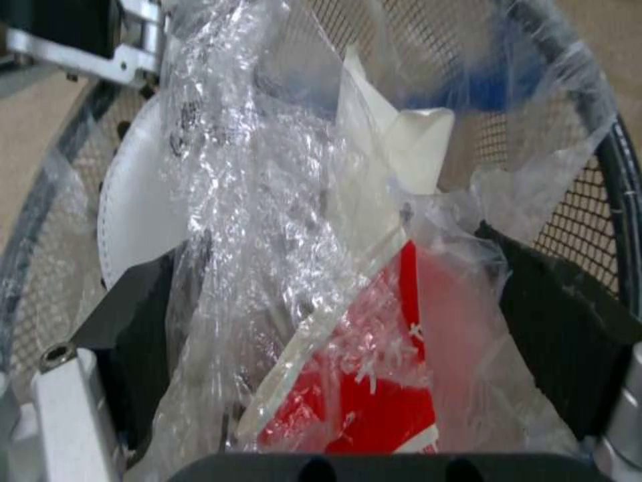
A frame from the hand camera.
What depth does the camera see the spot at pixel (x=98, y=147) at?
A. 157 mm
B. 307 mm
C. 600 mm
D. 80 mm
-> A
The spot at pixel (x=107, y=192) to the spot at pixel (x=101, y=53), how far?
A. 45 mm
B. 28 mm
-> A
Say the depth of the spot at pixel (x=150, y=101).
A. 304 mm
B. 157 mm
-> B
Find the depth of the spot at pixel (x=115, y=257).
A. 142 mm
B. 219 mm
-> A
Give me the range from the camera to the spot at pixel (x=104, y=267).
A. 141 mm
B. 457 mm
C. 254 mm
D. 823 mm
-> A
